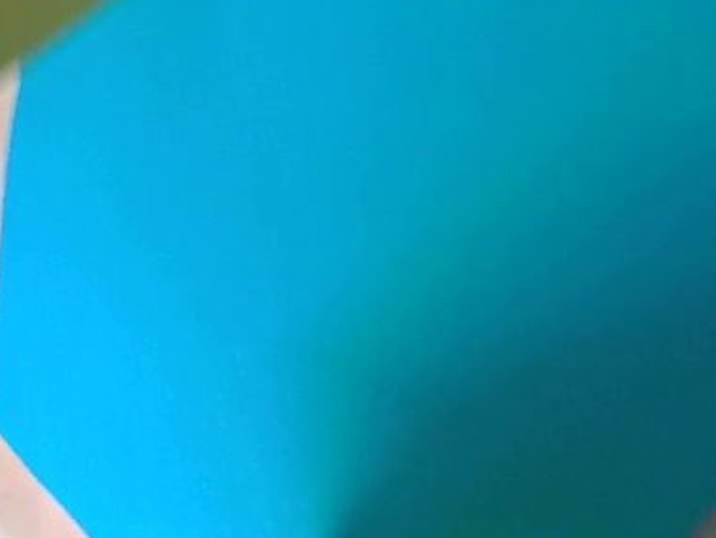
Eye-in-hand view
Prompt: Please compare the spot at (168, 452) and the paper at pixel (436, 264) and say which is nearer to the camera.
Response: The closer one is the paper at pixel (436, 264).

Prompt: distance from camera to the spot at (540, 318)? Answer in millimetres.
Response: Somewhere near 67 millimetres.

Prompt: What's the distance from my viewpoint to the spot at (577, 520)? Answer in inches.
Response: Its depth is about 3 inches.

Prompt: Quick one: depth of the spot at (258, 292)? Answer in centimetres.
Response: The camera is 9 centimetres from the spot at (258, 292).

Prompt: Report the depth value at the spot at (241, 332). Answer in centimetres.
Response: The camera is 9 centimetres from the spot at (241, 332).

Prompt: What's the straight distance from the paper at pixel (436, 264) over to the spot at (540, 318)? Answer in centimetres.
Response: Close to 1 centimetre.

